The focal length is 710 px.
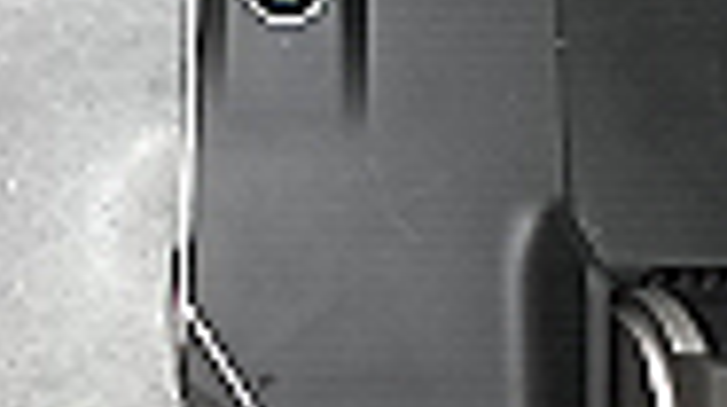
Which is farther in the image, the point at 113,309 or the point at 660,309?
the point at 113,309

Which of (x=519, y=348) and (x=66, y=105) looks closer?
(x=519, y=348)

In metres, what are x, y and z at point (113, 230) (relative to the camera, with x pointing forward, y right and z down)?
(0.709, -0.239, 0.026)

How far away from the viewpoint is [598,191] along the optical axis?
46.4 centimetres

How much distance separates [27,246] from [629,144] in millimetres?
555

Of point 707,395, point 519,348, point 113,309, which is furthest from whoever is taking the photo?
point 113,309

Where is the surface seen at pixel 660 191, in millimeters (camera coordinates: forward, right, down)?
(471, 204, -8)

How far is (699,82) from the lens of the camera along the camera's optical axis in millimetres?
496

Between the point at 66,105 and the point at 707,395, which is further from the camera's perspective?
the point at 66,105

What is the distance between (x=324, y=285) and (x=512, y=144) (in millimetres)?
142

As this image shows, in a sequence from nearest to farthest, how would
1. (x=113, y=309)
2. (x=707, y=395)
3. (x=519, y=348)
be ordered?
(x=707, y=395) → (x=519, y=348) → (x=113, y=309)

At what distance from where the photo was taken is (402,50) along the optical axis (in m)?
0.43

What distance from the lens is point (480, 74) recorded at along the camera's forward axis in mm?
436

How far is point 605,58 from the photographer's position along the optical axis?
49.1 cm

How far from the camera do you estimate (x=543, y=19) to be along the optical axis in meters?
0.45

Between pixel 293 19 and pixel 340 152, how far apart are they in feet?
0.27

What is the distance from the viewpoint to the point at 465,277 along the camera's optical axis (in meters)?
0.41

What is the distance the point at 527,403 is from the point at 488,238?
3.82 inches

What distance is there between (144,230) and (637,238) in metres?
0.47

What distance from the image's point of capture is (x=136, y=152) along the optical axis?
0.71m

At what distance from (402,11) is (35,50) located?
0.43 metres

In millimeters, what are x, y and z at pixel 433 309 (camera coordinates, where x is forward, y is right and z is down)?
(409, 41, 61)

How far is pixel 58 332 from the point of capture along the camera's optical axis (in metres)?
0.70
